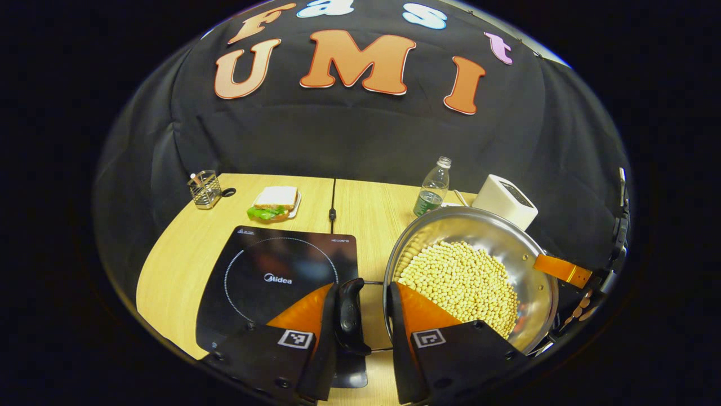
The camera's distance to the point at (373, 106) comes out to 0.541 m.
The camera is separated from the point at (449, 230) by 0.246 m.
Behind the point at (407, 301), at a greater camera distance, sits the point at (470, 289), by 0.080 m.
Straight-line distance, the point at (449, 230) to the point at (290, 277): 0.269 m.
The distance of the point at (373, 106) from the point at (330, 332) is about 0.663 m.
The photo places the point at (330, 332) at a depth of 0.073 m.
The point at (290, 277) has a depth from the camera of 0.266 m.
